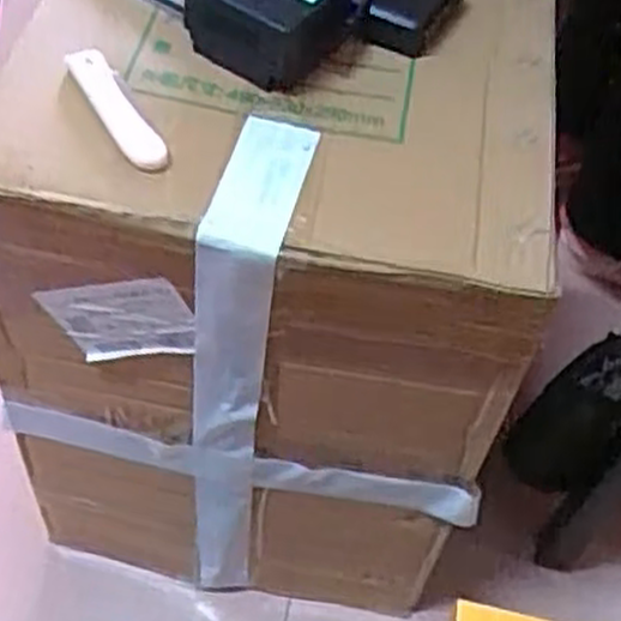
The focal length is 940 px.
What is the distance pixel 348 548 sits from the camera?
0.754 metres

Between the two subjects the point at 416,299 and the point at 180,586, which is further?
the point at 180,586

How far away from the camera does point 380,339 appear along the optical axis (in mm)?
535

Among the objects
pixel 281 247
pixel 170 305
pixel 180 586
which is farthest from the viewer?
pixel 180 586

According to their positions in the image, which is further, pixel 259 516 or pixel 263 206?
pixel 259 516

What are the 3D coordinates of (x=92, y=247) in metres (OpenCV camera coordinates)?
(-0.118, -0.034, 0.504)

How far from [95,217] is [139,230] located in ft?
0.079

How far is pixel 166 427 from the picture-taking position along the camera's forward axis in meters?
0.650

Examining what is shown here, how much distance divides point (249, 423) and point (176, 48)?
0.800ft

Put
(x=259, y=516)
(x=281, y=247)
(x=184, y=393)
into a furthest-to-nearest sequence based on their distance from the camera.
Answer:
1. (x=259, y=516)
2. (x=184, y=393)
3. (x=281, y=247)

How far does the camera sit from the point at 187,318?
0.540 meters

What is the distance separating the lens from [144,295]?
532 millimetres

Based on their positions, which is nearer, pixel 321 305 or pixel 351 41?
pixel 321 305

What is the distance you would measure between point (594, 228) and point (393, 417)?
2.483 feet

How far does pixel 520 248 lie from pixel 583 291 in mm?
652

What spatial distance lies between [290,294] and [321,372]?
81 mm

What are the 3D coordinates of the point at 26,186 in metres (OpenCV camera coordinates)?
(-0.148, -0.065, 0.485)

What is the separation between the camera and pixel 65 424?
67.9 centimetres

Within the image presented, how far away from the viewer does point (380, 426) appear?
61.0cm

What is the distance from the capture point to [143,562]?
84.3 cm

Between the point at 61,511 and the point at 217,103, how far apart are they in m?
0.425

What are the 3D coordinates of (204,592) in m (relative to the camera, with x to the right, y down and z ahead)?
(-0.095, 0.253, 0.846)

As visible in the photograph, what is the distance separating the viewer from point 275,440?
0.635 metres
